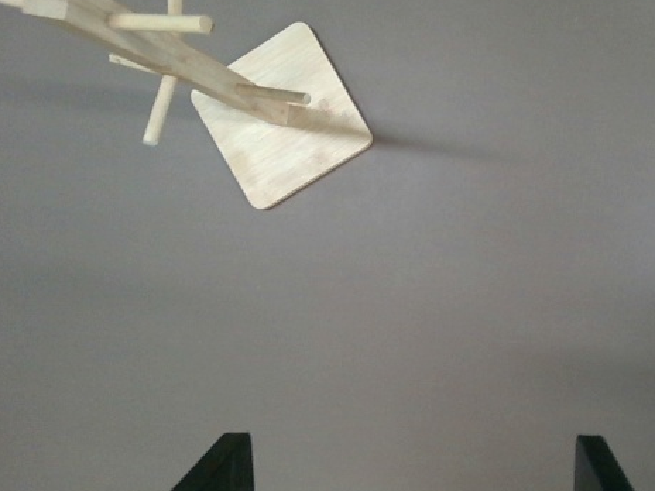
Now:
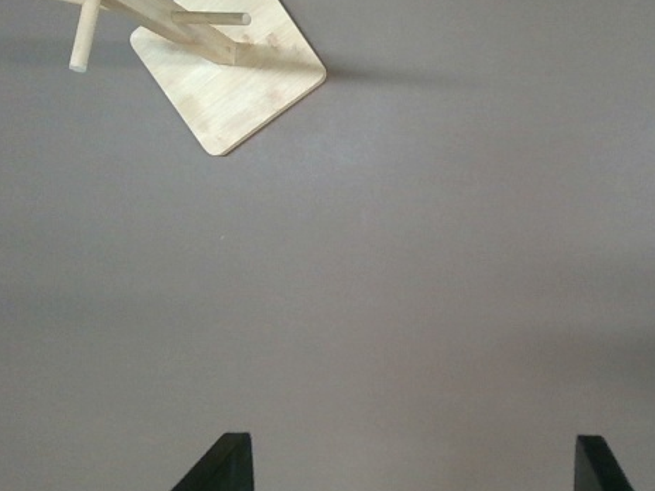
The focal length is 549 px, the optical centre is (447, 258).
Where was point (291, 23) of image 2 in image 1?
[343, 90]
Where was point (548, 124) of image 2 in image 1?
[583, 204]
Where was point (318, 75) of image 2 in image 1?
[364, 141]
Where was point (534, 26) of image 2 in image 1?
[576, 109]
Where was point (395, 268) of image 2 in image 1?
[423, 331]
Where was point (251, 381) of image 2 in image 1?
[273, 429]
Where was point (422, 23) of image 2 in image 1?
[468, 98]
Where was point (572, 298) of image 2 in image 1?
[595, 375]
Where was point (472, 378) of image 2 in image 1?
[489, 446]
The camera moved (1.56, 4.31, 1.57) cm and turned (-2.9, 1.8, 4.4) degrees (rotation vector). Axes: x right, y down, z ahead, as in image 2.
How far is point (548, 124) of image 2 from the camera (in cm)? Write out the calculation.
In image 1: (583, 204)
Lens distortion: small
Without the rotation = (583, 204) rotated by (2.9, -1.8, -4.4) degrees = (560, 167)
Disparity in y = 167 - 124 = 43 px
Pixels from centre = 167 - 258 = -91 px
Depth = (focal length × move down - pixels from centre × move ahead) / disparity = (549 × 4.31 - (-91) × 1.57) / 43 = (2366.19 - (-142.87)) / 43 = 2509.06 / 43 = 58.4 cm
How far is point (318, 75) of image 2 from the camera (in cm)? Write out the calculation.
In image 1: (364, 141)
Lens distortion: small
Without the rotation = (364, 141) rotated by (2.9, -1.8, -4.4) degrees = (335, 118)
Disparity in y = 118 - 75 = 43 px
Pixels from centre = 118 - 258 = -140 px
Depth = (focal length × move down - pixels from centre × move ahead) / disparity = (549 × 4.31 - (-140) × 1.57) / 43 = (2366.19 - (-219.8)) / 43 = 2585.99 / 43 = 60.1 cm
